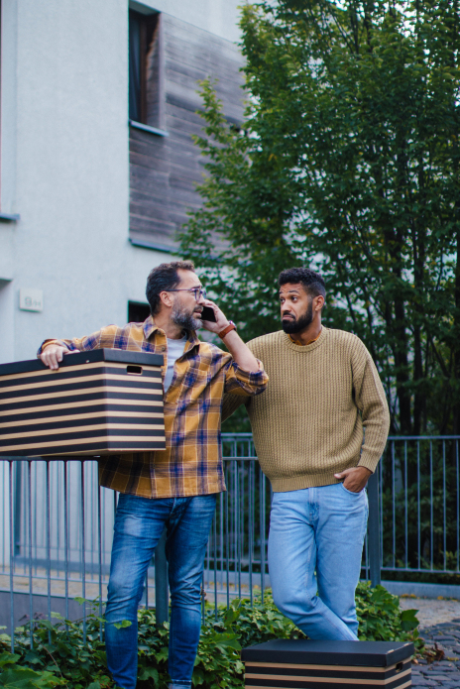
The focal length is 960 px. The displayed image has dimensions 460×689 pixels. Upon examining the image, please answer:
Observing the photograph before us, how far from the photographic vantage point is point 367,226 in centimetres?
903

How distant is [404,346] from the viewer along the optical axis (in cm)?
908

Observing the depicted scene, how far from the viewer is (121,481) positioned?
159 inches

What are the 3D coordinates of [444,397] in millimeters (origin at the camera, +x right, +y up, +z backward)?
(2049, -501, -9191)

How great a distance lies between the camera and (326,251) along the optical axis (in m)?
8.98

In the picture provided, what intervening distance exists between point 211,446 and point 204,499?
8.9 inches

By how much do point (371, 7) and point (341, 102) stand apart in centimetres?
135

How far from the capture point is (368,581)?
260 inches

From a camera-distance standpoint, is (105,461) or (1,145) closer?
(105,461)

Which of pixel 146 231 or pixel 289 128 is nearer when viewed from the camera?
pixel 289 128

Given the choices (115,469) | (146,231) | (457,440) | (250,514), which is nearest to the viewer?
(115,469)

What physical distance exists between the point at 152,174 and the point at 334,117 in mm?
3417

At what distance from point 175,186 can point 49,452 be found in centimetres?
864

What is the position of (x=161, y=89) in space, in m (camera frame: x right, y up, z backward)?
(-0.86, 3.18, -11.84)

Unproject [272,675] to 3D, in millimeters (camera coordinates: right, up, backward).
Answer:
(174, -1371, -3987)

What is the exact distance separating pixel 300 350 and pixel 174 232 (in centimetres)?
729

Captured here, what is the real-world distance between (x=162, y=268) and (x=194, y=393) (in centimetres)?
56

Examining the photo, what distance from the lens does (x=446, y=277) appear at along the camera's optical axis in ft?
29.9

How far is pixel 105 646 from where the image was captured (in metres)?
4.14

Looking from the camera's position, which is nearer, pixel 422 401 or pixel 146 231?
pixel 422 401

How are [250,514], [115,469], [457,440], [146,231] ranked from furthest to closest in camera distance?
[146,231]
[457,440]
[250,514]
[115,469]

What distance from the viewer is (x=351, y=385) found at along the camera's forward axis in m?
4.29

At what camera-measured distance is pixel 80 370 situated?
3690 millimetres
